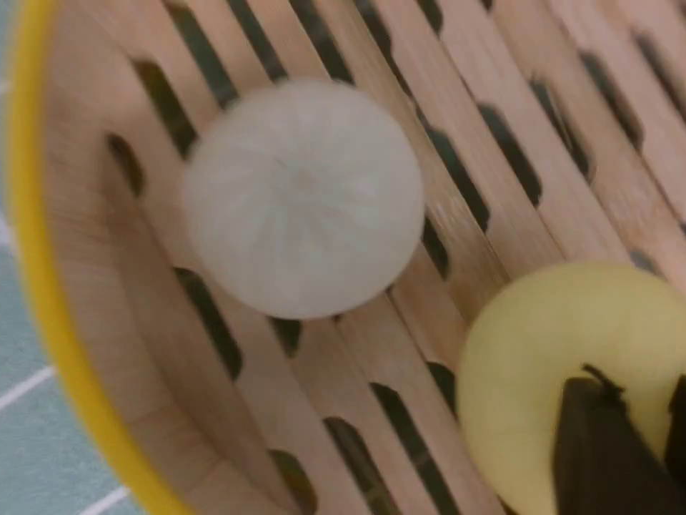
<question>dist the surface at (534, 368) to the white bun at (303, 197)? Reply in plain English.</question>
<answer>Best guess: 5.5 centimeters.</answer>
<question>How far back from the lens is the yellow bun at (564, 322)? Reply in plain English.</question>
<answer>Roughly 12.1 centimeters.</answer>
<question>Depth reading at the white bun at (303, 197)? Reply in plain English.</question>
<answer>12.6 centimeters.</answer>
<question>what's the real distance the surface at (471, 45) to the yellow bun at (564, 322)
Reply in plain English.</question>
<answer>approx 7.9 centimeters</answer>
<question>please estimate depth for the surface at (530, 360)
Reply in plain English.</question>
<answer>About 12.2 centimeters from the camera.</answer>
<question>Estimate, in the real 3D scene, the distance from the surface at (530, 360) to the surface at (289, 330). Reply in plain English.</question>
<answer>Estimated: 6.2 centimeters.</answer>
